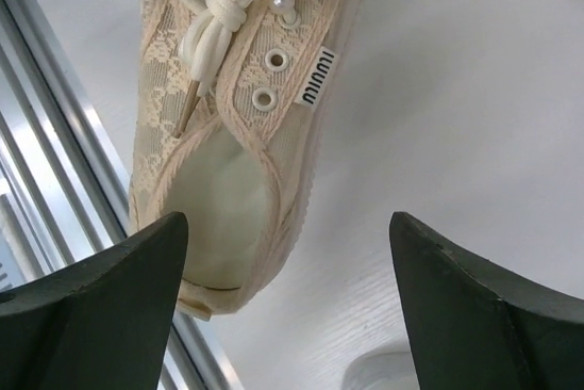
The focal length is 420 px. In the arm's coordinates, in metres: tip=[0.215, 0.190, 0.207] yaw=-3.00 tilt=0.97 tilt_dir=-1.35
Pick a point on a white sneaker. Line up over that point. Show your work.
White sneaker: pixel (380, 386)
Spot straight below the gripper: (293, 218)
Offset right in the picture ≈ 0.048 m
Offset up in the picture ≈ -0.123 m
Picture right, in the arm's axes = (cos(yaw), sin(yaw)) = (cos(-3.00), sin(-3.00)) = (-0.990, -0.141)
Picture up, in the arm's axes = (-sin(yaw), cos(yaw)) = (0.141, -0.990)
Move = offset right × picture right + offset up × picture up = 0.048 × (-0.990, -0.141) + (-0.123) × (0.141, -0.990) = (-0.065, 0.115) m
Goal = tip + move = (0.215, 0.190) + (-0.065, 0.115) = (0.150, 0.305) m
Distance to move = √((-0.065)² + 0.115²) = 0.132 m
Lined up already (within 0.02 m)? 0.132 ≥ 0.02, so no
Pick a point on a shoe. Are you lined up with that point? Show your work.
Shoe: pixel (243, 47)
Spot straight below the gripper: (293, 218)
Offset right in the picture ≈ -0.017 m
Offset up in the picture ≈ 0.061 m
Picture right, in the arm's axes = (cos(yaw), sin(yaw)) = (cos(-3.00), sin(-3.00)) = (-0.990, -0.141)
Picture up, in the arm's axes = (-sin(yaw), cos(yaw)) = (0.141, -0.990)
Move = offset right × picture right + offset up × picture up = -0.017 × (-0.990, -0.141) + 0.061 × (0.141, -0.990) = (0.025, -0.058) m
Goal = tip + move = (0.215, 0.190) + (0.025, -0.058) = (0.240, 0.132) m
Distance to move = √(0.025² + (-0.058)²) = 0.063 m
Lined up (within 0.02 m)? 0.063 ≥ 0.02, so no
